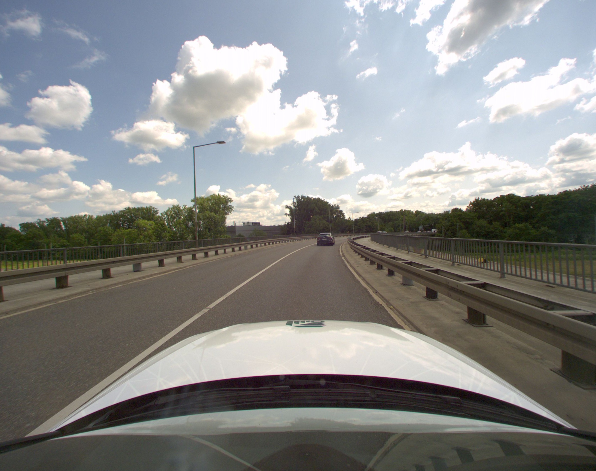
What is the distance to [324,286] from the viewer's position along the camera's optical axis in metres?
6.69

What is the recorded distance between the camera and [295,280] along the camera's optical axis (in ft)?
24.6

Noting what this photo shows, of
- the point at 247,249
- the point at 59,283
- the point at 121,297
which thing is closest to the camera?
the point at 121,297

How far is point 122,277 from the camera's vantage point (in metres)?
8.04

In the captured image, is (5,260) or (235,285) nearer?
(235,285)

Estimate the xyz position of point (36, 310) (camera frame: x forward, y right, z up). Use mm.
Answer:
(4831, -5207, -1470)

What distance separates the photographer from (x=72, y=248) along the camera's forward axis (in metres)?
9.41

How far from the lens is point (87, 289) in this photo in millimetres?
6423

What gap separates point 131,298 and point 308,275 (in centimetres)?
510

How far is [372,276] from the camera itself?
7.51 m

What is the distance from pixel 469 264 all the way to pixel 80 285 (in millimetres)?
11795

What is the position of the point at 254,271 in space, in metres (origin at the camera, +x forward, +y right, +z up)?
(9.42, -1.71, -1.40)

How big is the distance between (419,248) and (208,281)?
993 centimetres

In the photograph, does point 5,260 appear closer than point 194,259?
Yes

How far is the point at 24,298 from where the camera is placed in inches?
215

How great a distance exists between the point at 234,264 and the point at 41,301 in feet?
22.3

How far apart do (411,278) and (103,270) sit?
9.14m

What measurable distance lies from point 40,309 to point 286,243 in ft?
89.2

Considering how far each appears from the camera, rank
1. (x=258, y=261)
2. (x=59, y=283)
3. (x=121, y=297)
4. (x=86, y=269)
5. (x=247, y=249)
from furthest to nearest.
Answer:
1. (x=247, y=249)
2. (x=258, y=261)
3. (x=59, y=283)
4. (x=86, y=269)
5. (x=121, y=297)

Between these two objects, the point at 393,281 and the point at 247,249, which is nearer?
the point at 393,281

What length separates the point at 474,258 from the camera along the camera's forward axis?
293 inches

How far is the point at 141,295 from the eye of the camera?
596 cm

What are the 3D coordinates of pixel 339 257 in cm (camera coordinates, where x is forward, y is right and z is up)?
(1389, 248, -129)
